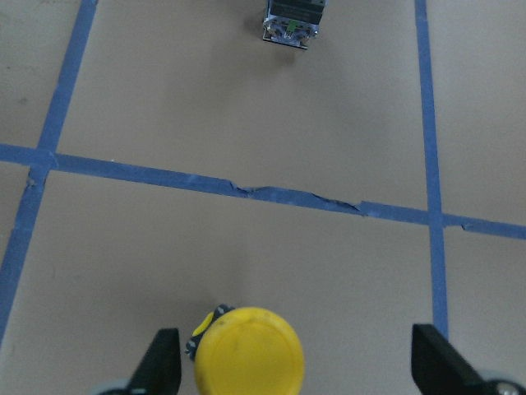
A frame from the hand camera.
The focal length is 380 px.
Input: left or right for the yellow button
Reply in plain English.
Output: Relative to the gripper, the yellow button is on the left.
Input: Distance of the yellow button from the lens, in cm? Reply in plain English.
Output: Looking through the camera, the yellow button is about 15.8 cm away.
